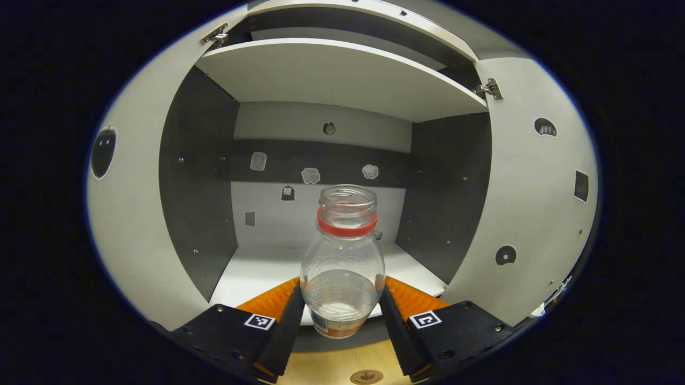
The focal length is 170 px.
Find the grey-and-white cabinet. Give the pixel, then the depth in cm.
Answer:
(198, 176), 20.5 cm

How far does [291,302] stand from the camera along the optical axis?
0.09m

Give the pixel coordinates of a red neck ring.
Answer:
[347, 231]

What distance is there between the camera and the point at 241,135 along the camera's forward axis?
33.8 centimetres

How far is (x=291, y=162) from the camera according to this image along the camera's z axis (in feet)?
1.28

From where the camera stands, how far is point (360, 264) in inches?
3.51

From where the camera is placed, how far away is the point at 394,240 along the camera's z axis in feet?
1.75

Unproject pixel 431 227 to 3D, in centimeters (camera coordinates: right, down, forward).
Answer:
(22.4, 9.4, 37.8)

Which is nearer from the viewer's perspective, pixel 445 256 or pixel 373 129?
pixel 445 256

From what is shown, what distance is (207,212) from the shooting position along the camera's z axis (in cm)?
24.1

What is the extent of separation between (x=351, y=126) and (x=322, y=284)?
41.3 centimetres

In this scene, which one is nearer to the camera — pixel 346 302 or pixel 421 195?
pixel 346 302

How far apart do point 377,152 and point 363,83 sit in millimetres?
229

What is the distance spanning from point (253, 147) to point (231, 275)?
0.33 m

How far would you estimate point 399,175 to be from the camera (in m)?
0.48

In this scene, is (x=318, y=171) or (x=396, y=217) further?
(x=396, y=217)

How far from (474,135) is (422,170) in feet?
0.63

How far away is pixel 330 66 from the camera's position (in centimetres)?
18.6

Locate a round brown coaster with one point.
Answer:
(365,378)

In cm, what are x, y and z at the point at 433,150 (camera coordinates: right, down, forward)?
(23.7, -12.8, 38.1)

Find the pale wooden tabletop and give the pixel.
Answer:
(332,364)
